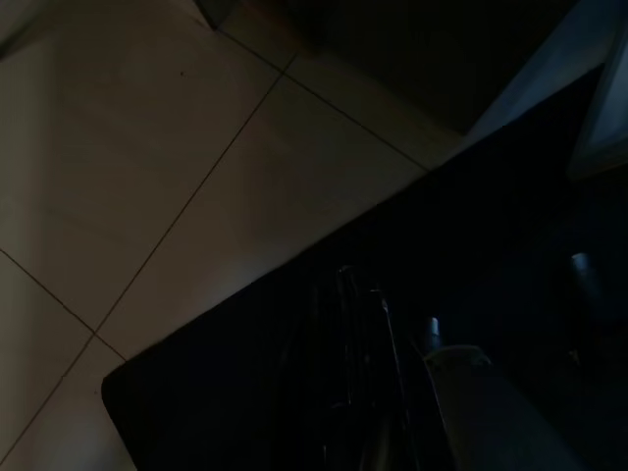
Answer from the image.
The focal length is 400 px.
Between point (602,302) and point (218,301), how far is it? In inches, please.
Approx. 24.4 inches
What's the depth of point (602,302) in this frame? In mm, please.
Approx. 617 millimetres
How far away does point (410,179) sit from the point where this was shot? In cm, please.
Approx. 67.7 centimetres
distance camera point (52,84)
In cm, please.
Approx. 82.7 centimetres
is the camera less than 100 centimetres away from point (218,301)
Yes
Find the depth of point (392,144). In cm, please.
Approx. 68.7 centimetres
